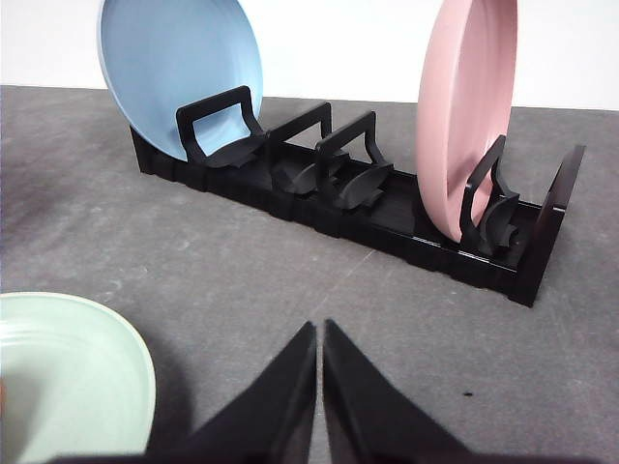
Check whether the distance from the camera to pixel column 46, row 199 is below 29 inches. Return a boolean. true
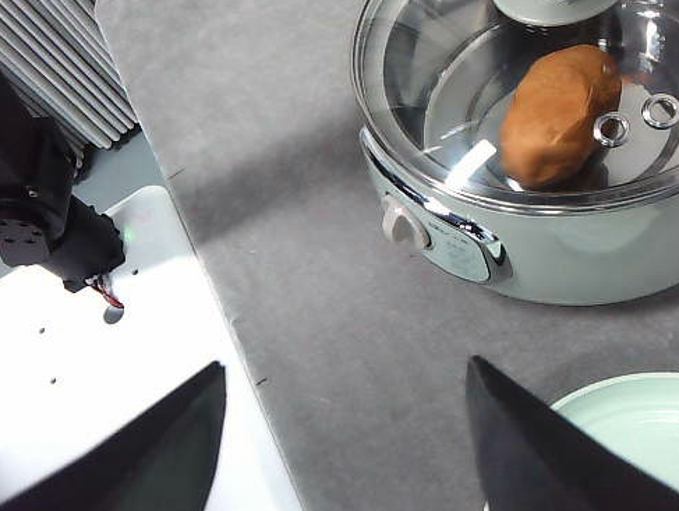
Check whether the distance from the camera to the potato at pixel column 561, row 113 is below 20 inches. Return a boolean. true
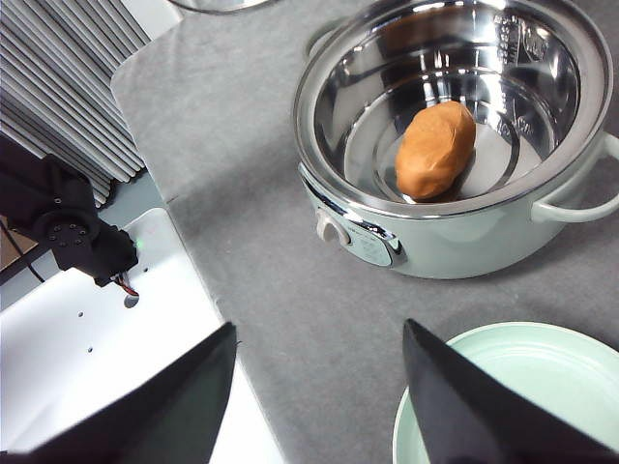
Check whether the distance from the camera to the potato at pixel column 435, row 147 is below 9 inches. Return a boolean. false
